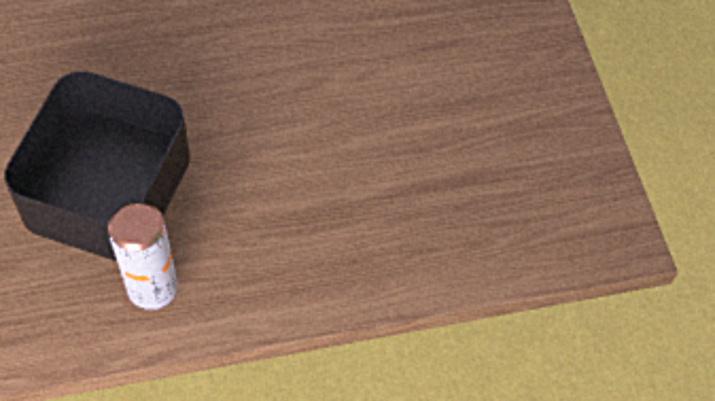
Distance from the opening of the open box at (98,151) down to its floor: 3 in
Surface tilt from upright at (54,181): 89 degrees
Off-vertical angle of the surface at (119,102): 0 degrees
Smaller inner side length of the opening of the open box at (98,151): 6 in
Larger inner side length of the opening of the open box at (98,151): 7 in
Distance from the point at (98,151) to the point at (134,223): 9 in
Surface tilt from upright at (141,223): 90 degrees
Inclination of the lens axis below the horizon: 58 degrees
